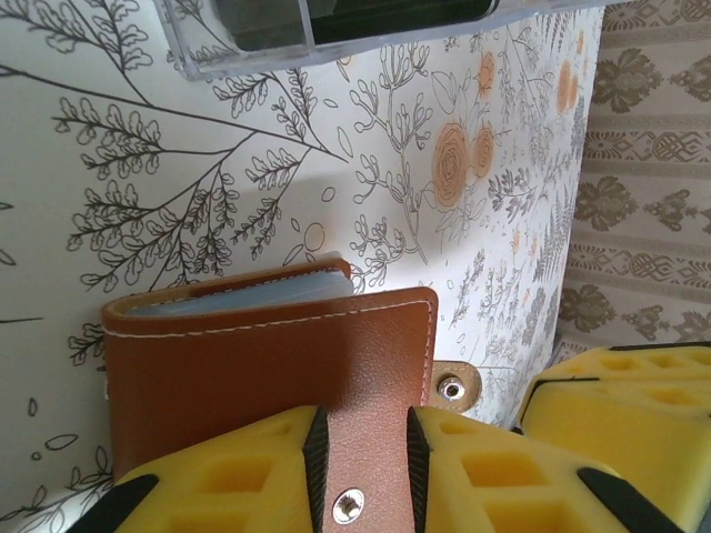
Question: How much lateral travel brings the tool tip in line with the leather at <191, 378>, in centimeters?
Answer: 3.4 centimeters left

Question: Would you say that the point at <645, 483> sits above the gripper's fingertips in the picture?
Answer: no

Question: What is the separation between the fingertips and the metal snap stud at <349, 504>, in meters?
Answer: 0.028 meters

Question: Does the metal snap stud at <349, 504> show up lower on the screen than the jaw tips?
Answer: yes

